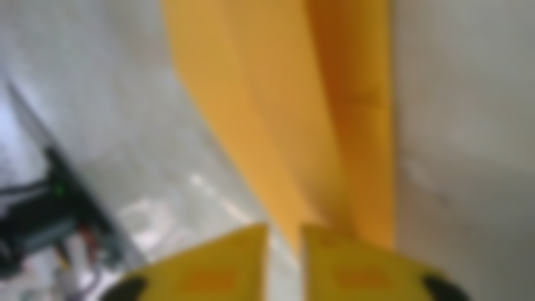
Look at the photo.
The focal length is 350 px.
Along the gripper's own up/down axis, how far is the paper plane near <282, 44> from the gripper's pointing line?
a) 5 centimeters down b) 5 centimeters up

b)

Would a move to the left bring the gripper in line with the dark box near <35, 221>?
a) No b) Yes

b)

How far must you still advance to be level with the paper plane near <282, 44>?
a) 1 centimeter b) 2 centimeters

b)

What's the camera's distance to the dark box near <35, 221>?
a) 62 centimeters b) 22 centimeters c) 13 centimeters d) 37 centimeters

d)

